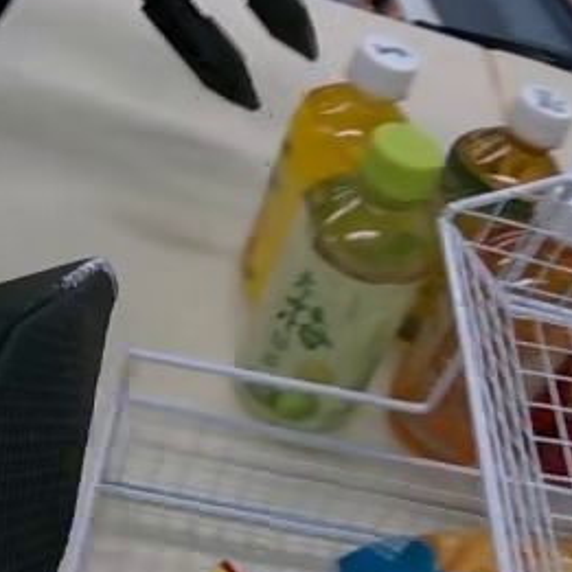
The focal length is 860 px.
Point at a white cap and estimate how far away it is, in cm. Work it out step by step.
Position in the image: (380, 64)
Endpoints: (354, 52), (411, 81)
Span in pixels = sqrt((411 - 354)**2 + (81 - 52)**2) = 64 px
Physical span ~ 2.8 cm
Depth = focal length * physical span / span in pixels = 860 * 2.8 / 64 = 37.6 cm
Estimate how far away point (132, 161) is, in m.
0.506
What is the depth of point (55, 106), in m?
0.520
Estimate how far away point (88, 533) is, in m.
0.329
